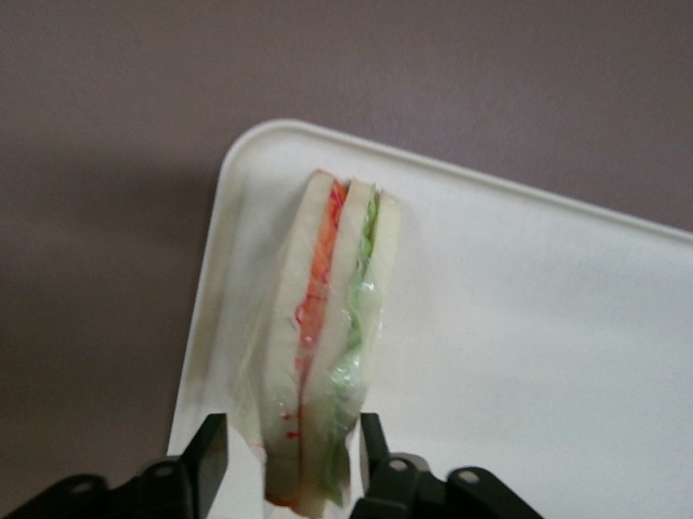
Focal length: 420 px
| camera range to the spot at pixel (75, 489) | 0.098 meters. |
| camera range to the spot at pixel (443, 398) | 0.255 meters. |
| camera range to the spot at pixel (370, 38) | 0.212 meters. |
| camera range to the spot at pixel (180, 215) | 0.221 meters. |
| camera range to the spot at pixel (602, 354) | 0.258 meters. |
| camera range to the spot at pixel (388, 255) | 0.186 meters. |
